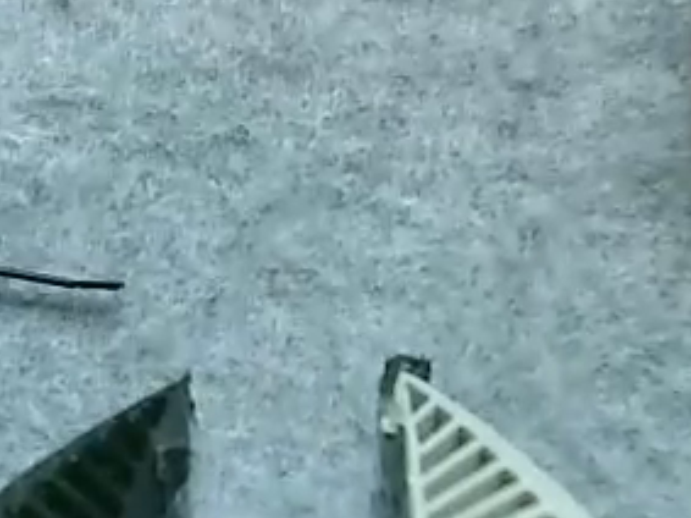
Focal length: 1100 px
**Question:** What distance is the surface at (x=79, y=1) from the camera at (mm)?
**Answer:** 190 mm

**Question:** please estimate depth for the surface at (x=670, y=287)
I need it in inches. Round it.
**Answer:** 7 in

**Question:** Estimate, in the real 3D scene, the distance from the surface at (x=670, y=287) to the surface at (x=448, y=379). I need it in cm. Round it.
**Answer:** 4 cm

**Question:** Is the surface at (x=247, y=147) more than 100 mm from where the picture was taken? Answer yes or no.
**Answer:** Yes

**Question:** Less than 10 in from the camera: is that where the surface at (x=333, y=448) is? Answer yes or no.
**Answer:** Yes

